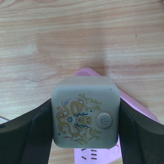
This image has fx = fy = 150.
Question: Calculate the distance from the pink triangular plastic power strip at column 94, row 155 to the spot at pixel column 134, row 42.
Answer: roughly 6.6 inches

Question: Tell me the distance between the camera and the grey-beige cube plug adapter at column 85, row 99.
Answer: roughly 4.7 inches

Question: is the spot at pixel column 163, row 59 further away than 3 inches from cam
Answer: yes

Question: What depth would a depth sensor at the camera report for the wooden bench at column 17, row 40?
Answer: roughly 8.3 inches

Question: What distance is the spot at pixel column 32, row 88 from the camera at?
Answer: roughly 8.8 inches

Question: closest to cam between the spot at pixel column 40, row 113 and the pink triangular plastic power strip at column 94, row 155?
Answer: the spot at pixel column 40, row 113

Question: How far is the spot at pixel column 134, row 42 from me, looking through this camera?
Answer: roughly 8.1 inches

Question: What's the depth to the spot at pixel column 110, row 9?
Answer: roughly 7.8 inches

